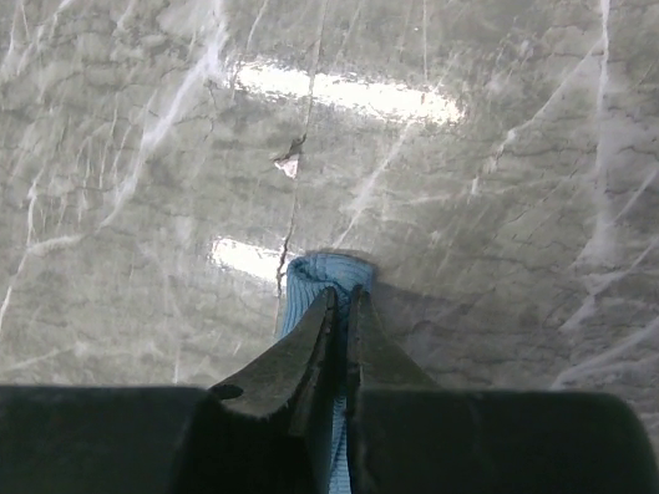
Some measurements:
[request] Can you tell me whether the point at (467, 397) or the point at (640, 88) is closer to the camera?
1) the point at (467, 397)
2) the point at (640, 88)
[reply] 1) the point at (467, 397)
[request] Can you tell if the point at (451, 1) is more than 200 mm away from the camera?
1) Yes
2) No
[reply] 2) No
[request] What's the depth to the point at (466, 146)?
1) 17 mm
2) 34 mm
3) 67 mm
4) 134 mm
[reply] 4) 134 mm
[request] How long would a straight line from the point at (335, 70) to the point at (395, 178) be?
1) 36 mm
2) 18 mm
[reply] 1) 36 mm
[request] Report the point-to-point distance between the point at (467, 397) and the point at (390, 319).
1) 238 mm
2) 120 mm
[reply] 2) 120 mm
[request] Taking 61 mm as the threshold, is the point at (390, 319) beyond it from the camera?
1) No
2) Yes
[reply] 2) Yes
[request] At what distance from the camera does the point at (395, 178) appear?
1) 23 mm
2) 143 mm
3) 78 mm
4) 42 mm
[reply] 2) 143 mm
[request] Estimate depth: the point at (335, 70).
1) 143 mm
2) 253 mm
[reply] 1) 143 mm
